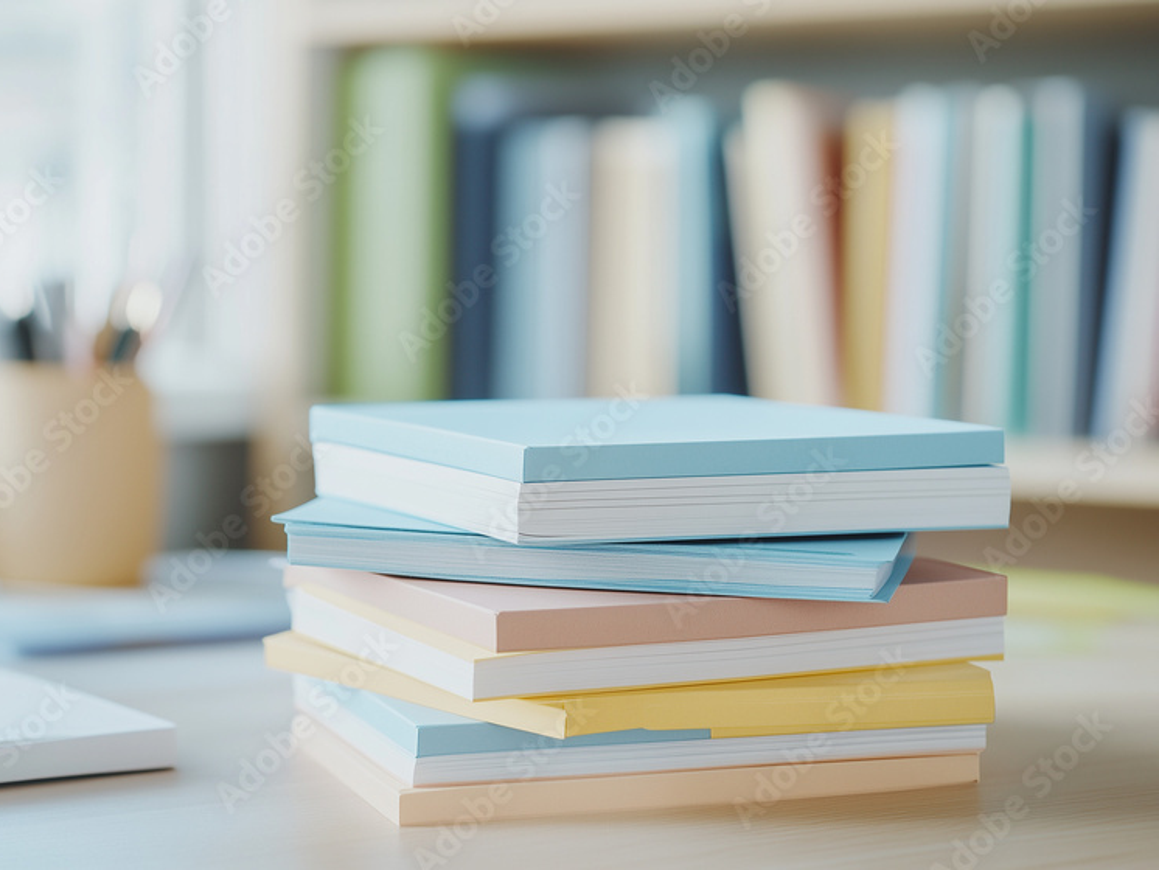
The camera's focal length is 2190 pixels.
The estimated depth of the yellow notebook @ column 687, row 699 from the camera is 648 millimetres.
The distance between the lens and the light blue notebook @ column 651, row 437 is 658 millimetres.
Ranking the peach notebook @ column 653, row 609 and the green book @ column 393, row 226 by depth, the farther comes out as the green book.
